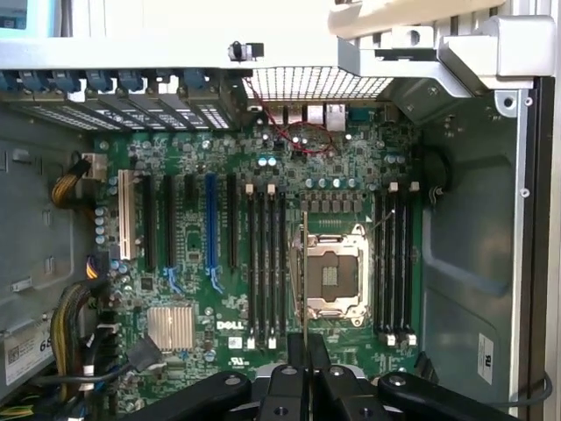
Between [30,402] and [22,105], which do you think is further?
[30,402]

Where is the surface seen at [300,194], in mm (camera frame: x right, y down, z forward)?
(20, -20, 342)

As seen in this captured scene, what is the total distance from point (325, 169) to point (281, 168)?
4.3cm

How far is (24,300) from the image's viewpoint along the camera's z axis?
0.26 meters

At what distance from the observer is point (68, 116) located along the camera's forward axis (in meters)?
0.27

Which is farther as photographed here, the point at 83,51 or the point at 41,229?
the point at 41,229

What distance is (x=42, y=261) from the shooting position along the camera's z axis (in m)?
0.28

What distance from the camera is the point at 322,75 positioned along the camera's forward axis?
0.24 m

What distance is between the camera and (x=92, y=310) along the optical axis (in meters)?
0.32

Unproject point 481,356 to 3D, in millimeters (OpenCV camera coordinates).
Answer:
(143, 101, 242)

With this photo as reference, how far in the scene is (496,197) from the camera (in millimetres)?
219

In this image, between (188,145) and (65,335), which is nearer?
(65,335)

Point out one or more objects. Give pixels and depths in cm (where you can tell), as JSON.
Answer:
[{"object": "ram", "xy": [305, 263]}, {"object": "CPU socket", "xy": [333, 277], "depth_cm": 34.3}]

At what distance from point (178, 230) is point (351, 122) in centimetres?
20.1

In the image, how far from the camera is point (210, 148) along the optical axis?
340 millimetres

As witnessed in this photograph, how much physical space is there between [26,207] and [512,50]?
0.34 metres

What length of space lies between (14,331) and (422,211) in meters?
0.36

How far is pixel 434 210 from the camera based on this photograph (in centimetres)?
32.7
